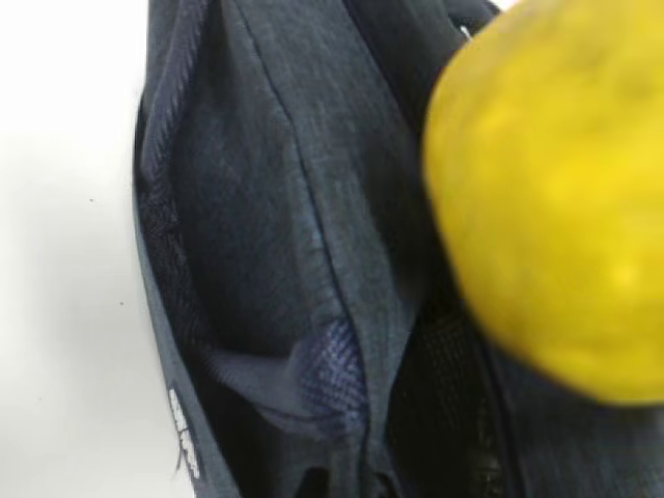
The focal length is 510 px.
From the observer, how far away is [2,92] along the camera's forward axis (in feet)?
1.198

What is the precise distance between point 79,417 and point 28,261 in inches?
4.02

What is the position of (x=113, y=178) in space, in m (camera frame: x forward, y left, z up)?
(0.349, 0.148, 0.036)

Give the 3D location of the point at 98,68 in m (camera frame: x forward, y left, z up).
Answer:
(0.384, 0.174, 0.122)

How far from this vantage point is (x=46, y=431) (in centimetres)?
28.2

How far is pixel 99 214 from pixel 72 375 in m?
0.103

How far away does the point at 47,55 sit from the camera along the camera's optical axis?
38.3cm

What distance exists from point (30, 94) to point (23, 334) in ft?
0.573

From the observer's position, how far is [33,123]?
35.8 centimetres

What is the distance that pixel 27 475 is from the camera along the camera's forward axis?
0.894 feet

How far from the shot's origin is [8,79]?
37.0 cm

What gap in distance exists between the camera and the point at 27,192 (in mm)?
337

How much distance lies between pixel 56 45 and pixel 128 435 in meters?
0.289

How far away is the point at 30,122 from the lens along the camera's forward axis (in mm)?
358

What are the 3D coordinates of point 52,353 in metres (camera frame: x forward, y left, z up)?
(0.299, 0.162, -0.070)

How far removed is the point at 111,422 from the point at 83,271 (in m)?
0.094

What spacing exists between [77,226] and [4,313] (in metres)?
0.065

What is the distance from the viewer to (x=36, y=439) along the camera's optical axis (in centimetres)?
28.0

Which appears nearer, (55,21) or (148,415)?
(148,415)
